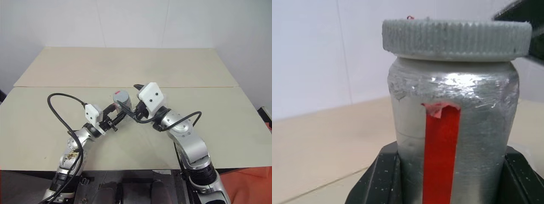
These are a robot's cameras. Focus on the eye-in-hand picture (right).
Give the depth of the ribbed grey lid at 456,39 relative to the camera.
About 55 mm.
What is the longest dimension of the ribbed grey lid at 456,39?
About 42 mm.
